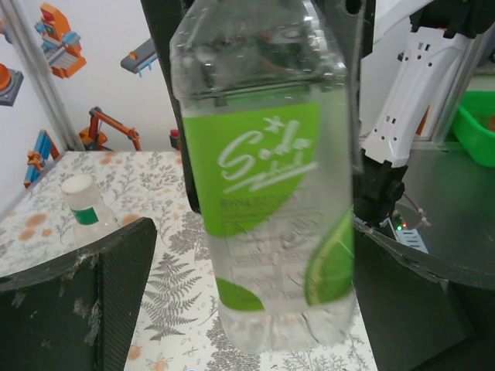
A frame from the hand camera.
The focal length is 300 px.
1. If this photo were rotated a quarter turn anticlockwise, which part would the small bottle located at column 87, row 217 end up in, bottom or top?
bottom
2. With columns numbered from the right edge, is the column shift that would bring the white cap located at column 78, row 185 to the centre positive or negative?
negative
